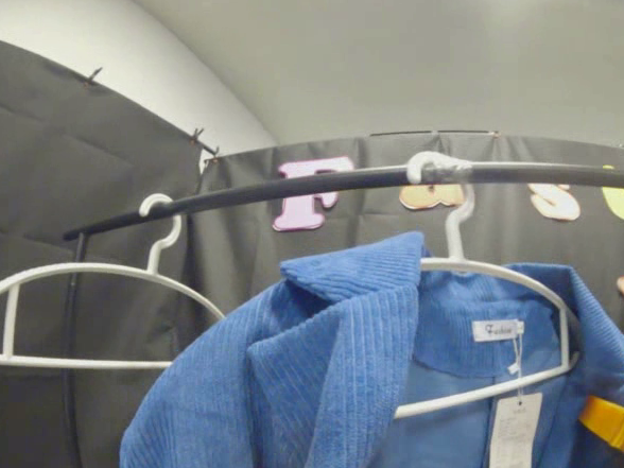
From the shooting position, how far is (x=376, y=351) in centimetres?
12.1

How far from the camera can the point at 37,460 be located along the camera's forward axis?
0.493 metres

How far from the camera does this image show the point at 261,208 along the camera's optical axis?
1243 mm

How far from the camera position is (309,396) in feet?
0.421

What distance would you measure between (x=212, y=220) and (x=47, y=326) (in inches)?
29.07

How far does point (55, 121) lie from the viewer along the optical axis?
2.769 ft

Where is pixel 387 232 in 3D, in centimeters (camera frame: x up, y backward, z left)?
(0.9, -105.0, -23.7)

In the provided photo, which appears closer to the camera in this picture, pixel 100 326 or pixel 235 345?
pixel 235 345

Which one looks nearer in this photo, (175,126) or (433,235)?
(433,235)

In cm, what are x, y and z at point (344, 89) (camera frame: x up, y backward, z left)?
(132.6, -249.4, -26.3)

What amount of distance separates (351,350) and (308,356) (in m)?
0.023

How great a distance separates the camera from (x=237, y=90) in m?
2.546

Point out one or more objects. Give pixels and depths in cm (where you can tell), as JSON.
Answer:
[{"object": "black rail", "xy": [297, 188], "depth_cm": 29.3}, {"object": "white hanger", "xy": [509, 281]}, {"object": "blue corduroy garment", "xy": [318, 377]}]

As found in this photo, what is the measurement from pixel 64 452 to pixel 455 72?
10.155 feet

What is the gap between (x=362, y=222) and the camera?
1.101m

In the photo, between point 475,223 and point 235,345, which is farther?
point 475,223

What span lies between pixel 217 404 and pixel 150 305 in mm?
1072

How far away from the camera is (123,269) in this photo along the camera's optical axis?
29.4 centimetres
